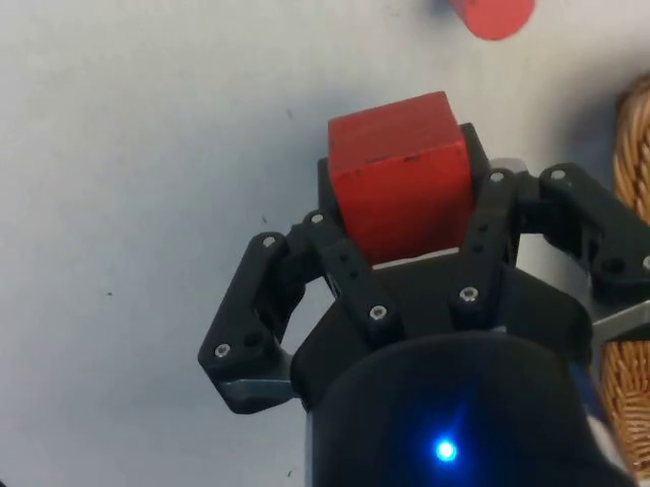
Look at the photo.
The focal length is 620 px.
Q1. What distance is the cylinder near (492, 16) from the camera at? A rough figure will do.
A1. 248 mm

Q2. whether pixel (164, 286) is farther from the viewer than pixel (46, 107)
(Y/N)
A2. Y

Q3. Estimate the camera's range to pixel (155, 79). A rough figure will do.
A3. 317 mm

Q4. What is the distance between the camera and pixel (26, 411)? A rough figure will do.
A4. 456 mm

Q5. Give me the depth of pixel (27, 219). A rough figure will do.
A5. 361 mm

